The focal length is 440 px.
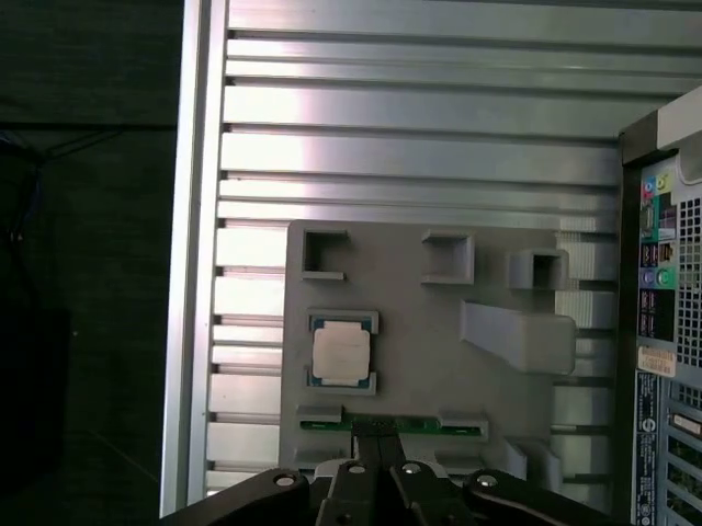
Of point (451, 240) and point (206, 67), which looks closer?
point (451, 240)

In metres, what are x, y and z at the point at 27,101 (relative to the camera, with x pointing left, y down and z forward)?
(0.923, -0.479, 1.238)

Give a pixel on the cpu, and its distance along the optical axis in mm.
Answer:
[341,353], 335 mm

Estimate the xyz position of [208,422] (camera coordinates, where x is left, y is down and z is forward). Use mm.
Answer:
(115, 127, 355)

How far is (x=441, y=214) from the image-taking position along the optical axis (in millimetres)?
360

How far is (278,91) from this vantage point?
1.189 feet

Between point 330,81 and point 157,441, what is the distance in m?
1.15

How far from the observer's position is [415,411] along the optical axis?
13.70 inches

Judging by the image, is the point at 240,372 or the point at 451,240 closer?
the point at 451,240

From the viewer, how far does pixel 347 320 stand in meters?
0.34

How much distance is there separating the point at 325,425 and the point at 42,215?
126.0 centimetres

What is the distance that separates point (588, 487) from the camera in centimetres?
35.4

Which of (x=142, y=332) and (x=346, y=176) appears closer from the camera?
(x=346, y=176)

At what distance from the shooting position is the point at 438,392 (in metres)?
0.35

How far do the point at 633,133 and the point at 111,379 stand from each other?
4.249ft

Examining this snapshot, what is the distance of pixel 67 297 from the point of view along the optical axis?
1.21 meters

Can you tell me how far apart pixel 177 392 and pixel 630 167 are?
40.7 centimetres

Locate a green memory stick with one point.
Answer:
[384,423]

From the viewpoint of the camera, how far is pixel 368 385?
33.7 cm
